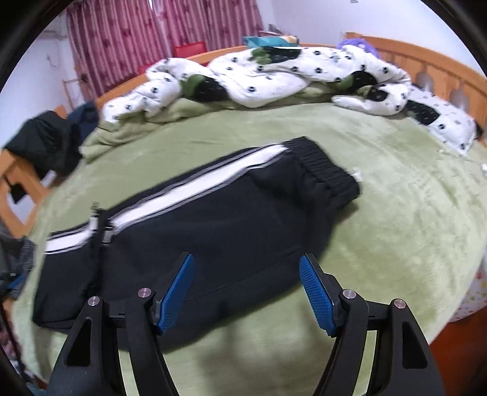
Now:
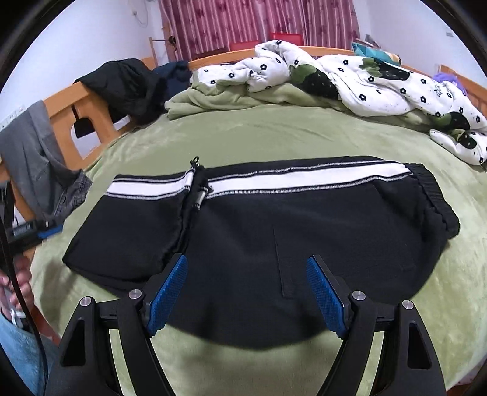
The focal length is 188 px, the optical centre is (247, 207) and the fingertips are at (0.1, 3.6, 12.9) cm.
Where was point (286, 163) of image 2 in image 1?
[166, 183]
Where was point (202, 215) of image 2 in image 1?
[112, 251]
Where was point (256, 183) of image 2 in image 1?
[144, 210]
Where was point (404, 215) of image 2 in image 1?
[284, 196]
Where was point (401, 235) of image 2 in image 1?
[284, 218]
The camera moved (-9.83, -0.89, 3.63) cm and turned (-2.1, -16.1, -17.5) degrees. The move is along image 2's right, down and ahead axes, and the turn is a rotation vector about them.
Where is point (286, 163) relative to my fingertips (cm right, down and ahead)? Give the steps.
Same point in image 1: (166, 183)
Lens distortion: too large to triangulate
Estimated depth: about 31.3 cm
Right of the camera: about 6.8 cm
Down from the camera: about -7.6 cm
Offset = (right, down, depth) - fingertips = (6.8, -7.6, 31.3) - (0.1, 3.6, 12.9) = (6.7, -11.2, 18.4) cm
Between the fingers? no
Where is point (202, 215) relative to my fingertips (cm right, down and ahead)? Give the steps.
Same point in image 1: (112, 251)
Lens distortion: too large to triangulate
Estimated depth: about 26.1 cm
Right of the camera = (x - centre x) * depth / focal length = (202 - 247) * 26.1 / 188 = -6.2 cm
Down from the camera = (y - centre y) * depth / focal length = (215 - 207) * 26.1 / 188 = 1.1 cm
Offset = (right, down, depth) - fingertips = (-6.2, 1.1, 26.1) - (0.1, 3.6, 12.9) = (-6.3, -2.5, 13.2) cm
Between the fingers? no
